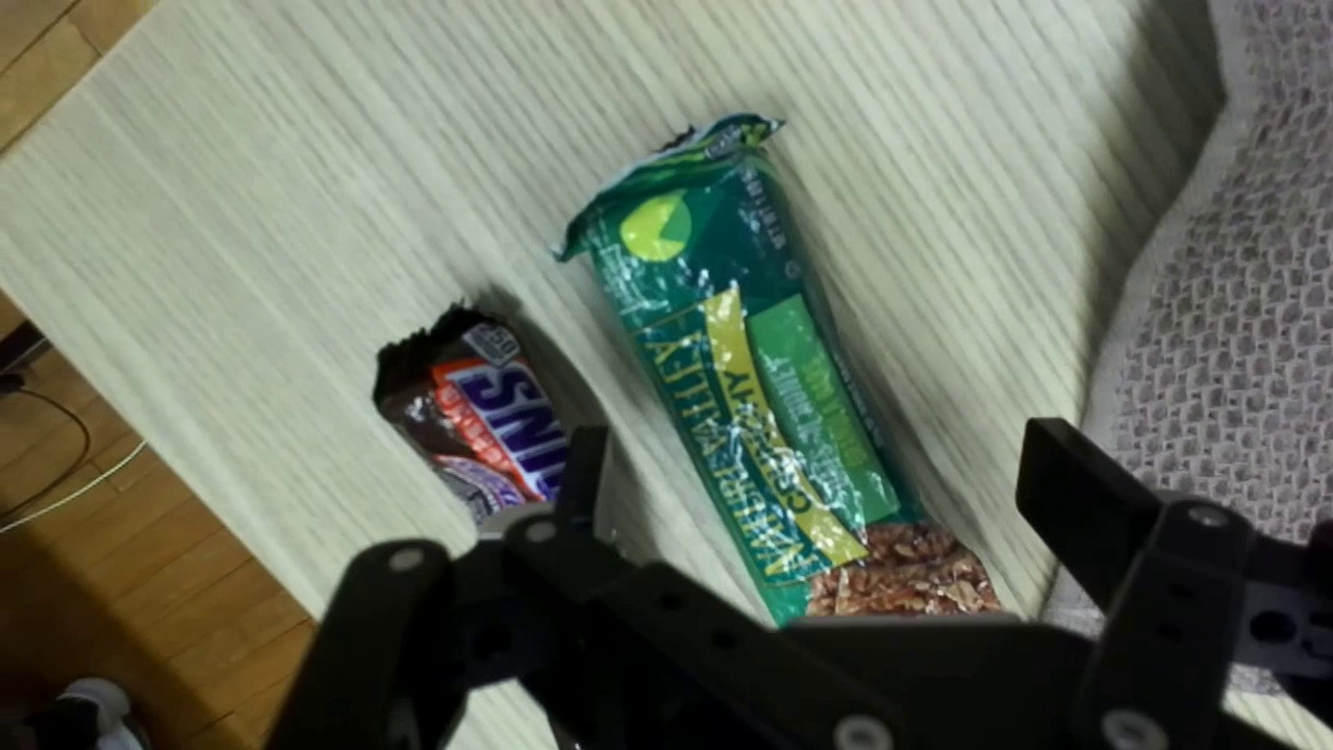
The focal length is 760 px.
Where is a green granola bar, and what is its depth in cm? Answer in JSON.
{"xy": [745, 386], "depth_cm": 15.6}
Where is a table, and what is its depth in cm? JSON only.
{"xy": [313, 240], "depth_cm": 17.8}
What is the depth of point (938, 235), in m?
0.17
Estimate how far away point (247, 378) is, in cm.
19.0
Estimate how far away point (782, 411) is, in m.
0.16
